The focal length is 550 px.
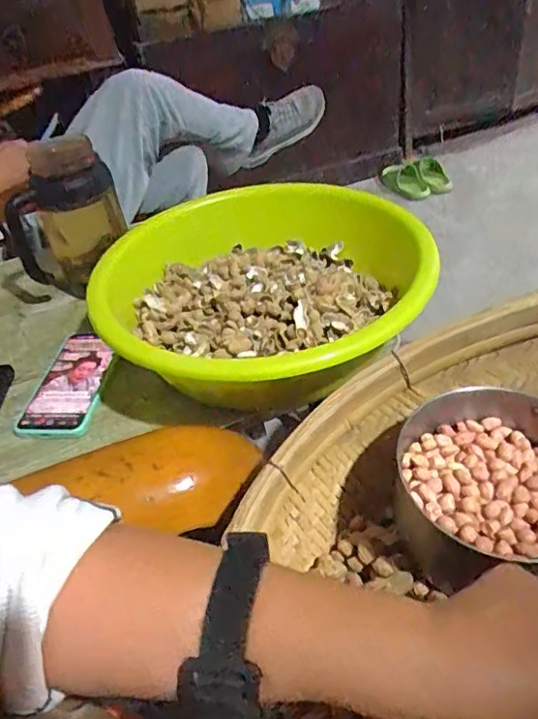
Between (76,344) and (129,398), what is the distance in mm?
129

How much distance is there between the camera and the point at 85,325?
676 mm

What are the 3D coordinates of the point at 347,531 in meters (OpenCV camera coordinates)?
(0.061, 0.133, 0.430)

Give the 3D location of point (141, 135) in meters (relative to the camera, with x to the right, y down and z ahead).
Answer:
(-0.230, -0.405, 1.002)

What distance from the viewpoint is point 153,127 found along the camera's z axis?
1000mm

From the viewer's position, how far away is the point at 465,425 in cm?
41.9

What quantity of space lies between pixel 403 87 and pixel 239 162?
79.5cm

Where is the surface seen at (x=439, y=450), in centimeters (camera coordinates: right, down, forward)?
(12.5, 6.6, 40.5)

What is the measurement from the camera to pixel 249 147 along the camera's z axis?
4.403ft

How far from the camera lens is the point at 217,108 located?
1092mm

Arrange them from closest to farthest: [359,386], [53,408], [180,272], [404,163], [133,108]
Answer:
[359,386], [53,408], [180,272], [133,108], [404,163]

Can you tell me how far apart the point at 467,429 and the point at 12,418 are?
1.456 feet

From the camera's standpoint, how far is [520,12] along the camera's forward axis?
1.863m

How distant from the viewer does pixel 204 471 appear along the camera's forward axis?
45.9 cm

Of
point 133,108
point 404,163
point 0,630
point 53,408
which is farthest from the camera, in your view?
point 404,163

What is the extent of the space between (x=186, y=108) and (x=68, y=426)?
686 mm

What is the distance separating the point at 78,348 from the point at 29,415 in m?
0.109

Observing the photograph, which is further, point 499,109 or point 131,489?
point 499,109

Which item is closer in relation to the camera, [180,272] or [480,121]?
[180,272]

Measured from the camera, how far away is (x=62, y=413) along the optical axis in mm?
563

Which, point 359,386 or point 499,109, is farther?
point 499,109

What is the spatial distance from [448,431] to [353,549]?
0.372 ft

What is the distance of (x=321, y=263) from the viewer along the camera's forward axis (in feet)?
2.178
